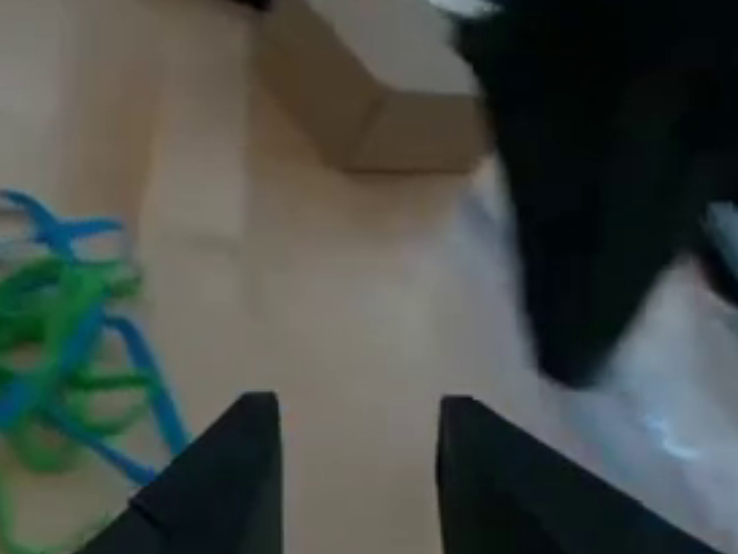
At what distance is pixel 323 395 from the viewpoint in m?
0.323

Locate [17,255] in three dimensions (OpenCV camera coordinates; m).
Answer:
(-0.124, -0.008, 0.299)

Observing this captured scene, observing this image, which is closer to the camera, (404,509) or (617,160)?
(617,160)

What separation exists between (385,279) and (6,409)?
190 mm

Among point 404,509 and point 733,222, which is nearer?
point 404,509

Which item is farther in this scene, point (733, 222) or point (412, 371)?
point (733, 222)

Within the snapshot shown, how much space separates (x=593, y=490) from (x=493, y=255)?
379 millimetres

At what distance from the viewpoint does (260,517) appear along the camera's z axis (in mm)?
80

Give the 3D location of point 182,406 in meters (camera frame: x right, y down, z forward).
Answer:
(-0.062, 0.043, 0.287)

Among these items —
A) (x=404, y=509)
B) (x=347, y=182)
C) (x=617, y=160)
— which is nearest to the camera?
(x=617, y=160)

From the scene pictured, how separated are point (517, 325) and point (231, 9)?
0.852 feet

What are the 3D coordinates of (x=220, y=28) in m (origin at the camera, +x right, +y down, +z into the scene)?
(-0.086, -0.142, 0.498)

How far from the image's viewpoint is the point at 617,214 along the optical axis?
181 millimetres

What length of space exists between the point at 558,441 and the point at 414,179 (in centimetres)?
16.7

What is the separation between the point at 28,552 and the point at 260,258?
0.167 metres

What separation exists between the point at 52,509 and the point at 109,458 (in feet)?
0.079

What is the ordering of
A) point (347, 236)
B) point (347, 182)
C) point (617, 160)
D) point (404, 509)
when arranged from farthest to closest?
point (347, 182) > point (347, 236) > point (404, 509) > point (617, 160)

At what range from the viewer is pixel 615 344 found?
7.35 inches

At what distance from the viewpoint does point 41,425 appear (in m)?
0.253

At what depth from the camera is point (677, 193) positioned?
18.8cm

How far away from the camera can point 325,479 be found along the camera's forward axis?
0.294 metres

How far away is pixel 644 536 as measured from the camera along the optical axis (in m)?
0.070

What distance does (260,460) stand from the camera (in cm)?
8.4
